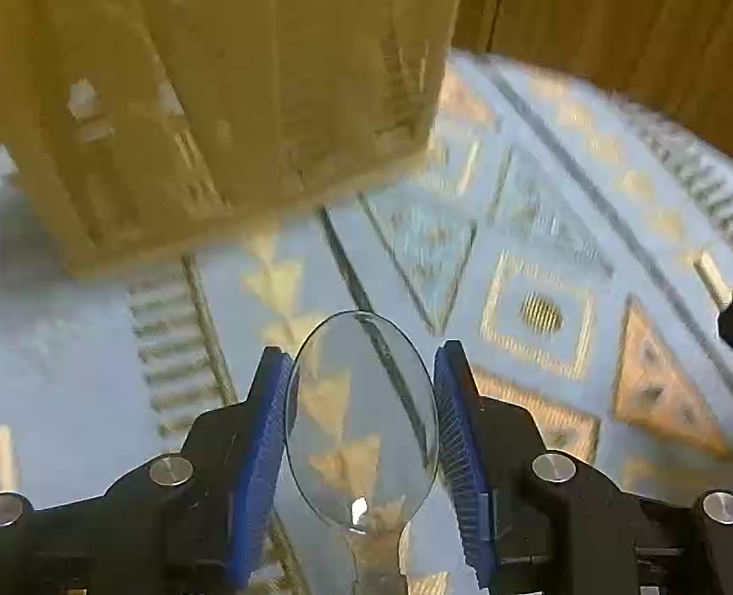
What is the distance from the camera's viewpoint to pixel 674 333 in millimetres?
224

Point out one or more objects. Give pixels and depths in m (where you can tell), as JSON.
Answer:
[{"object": "clear plastic spoon", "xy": [360, 425]}, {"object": "tan slotted utensil basket", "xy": [219, 56], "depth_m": 0.166}]

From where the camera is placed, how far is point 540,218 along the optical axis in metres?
0.254

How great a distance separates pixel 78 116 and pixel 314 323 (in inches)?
4.54

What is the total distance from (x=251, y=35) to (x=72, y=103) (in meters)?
0.062

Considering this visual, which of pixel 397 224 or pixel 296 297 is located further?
pixel 397 224

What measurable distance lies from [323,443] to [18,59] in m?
0.159

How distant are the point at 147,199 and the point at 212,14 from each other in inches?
3.11

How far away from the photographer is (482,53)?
53.2 centimetres

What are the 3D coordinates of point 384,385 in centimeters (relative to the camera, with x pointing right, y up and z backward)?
(0.6, -3.2, -20.6)

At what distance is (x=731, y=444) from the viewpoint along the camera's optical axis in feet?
0.642

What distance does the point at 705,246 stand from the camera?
0.251 m

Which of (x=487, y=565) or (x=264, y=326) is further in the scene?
(x=264, y=326)

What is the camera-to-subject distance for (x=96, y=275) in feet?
0.729

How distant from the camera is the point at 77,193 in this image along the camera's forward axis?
0.612 ft

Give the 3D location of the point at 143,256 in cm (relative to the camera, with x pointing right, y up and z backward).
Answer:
(-9.3, 1.6, -22.5)

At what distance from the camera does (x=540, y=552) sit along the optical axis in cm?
7.0
